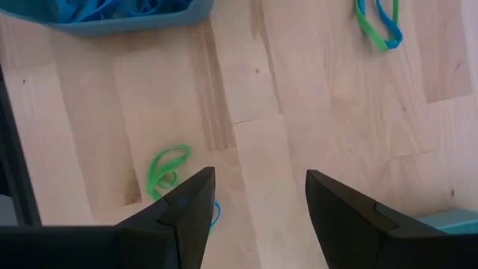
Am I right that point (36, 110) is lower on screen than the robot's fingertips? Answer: No.
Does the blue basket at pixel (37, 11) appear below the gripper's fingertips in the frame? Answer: No.
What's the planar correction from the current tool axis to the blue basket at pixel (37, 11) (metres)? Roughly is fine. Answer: The gripper should go 0.16 metres to the left and 0.08 metres up.
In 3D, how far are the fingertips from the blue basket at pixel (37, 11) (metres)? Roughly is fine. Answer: 0.21 metres from the fingertips.
